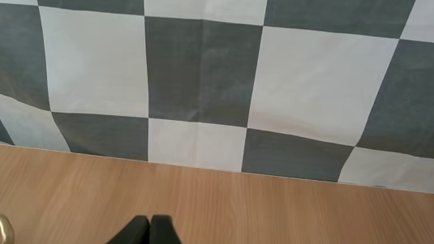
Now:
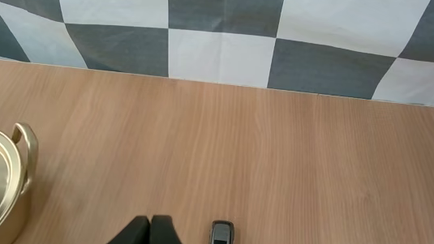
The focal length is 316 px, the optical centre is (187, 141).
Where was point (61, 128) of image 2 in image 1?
[39, 213]
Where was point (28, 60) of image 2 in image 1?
[13, 143]
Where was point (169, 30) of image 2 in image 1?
[149, 119]
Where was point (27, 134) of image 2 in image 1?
[4, 226]
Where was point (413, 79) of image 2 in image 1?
[371, 164]
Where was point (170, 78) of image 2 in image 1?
[150, 162]
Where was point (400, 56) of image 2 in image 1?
[357, 145]
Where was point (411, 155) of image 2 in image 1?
[379, 237]
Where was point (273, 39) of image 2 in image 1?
[244, 129]
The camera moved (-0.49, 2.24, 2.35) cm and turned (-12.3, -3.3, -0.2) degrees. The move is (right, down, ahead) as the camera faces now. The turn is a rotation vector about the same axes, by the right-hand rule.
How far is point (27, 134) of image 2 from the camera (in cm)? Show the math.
In image 1: (4, 226)
Lens distortion: small
Without the rotation = (4, 226) rotated by (12.3, 3.3, 0.2) degrees = (33, 154)
Disparity in y = 154 - 134 = 20 px
Pixels from centre = 154 - 141 = 13 px
Depth = (focal length * move down - pixels from centre * move ahead) / disparity = (316 * 2.24 - 13 * 2.35) / 20 = (707.84 - 30.55) / 20 = 677.29 / 20 = 33.9 cm
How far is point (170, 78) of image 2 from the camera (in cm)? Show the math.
In image 1: (150, 162)
Lens distortion: small
Without the rotation = (150, 162) rotated by (12.3, 3.3, 0.2) degrees = (168, 94)
Disparity in y = 94 - 78 = 16 px
Pixels from centre = 94 - 141 = -47 px
Depth = (focal length * move down - pixels from centre * move ahead) / disparity = (316 * 2.24 - (-47) * 2.35) / 16 = (707.84 - (-110.45)) / 16 = 818.29 / 16 = 51.1 cm
